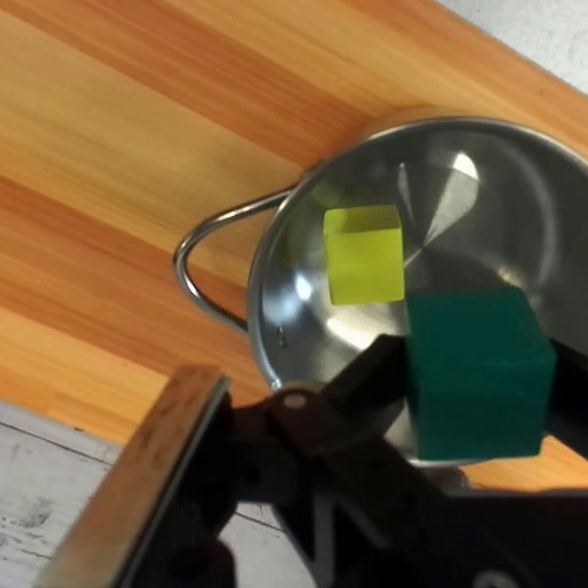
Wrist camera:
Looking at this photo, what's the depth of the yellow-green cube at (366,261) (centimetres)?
22.0 centimetres.

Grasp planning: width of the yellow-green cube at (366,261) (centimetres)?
2.8 centimetres.

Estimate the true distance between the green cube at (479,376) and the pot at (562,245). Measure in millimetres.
109 millimetres.

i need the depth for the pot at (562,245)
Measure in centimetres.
22.3 centimetres.

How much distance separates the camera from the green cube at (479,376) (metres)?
0.132 metres.

